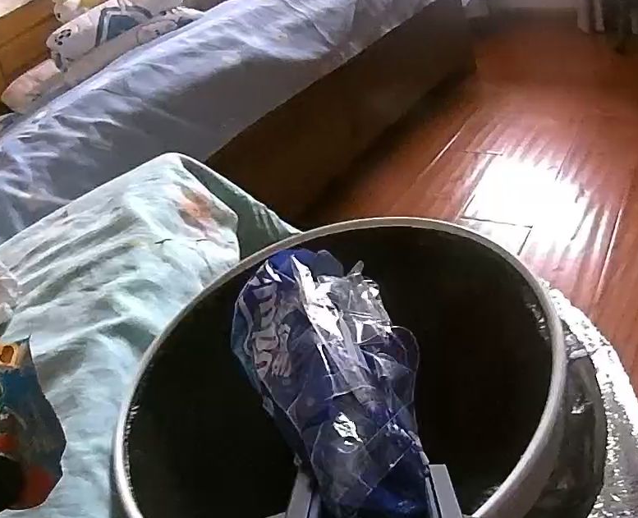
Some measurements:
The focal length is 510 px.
Operator: The crumpled blue wrapper @ 333,391 is it farther from camera than the spot at 167,383?
Robot: No.
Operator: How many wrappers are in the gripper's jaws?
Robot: There is one wrapper in the jaws.
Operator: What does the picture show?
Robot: A gripper holds a crumpled, shiny wrapper over a dark round bin in a room with a bed and a reddish wooden floor.
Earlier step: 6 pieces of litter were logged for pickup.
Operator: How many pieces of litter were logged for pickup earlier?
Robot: 6 pieces
Operator: Measure the straight-line distance from the spot at 194,410 to the spot at 373,318. [cm]
Robot: 15.1 centimetres.
Operator: Report the point-to-point distance between the spot at 167,383 and the crumpled blue wrapper @ 333,391. [cm]
Robot: 15.8 centimetres.
Operator: Along the viewing direction, how far away is the spot at 242,332? [cm]
Robot: 15.7 centimetres.
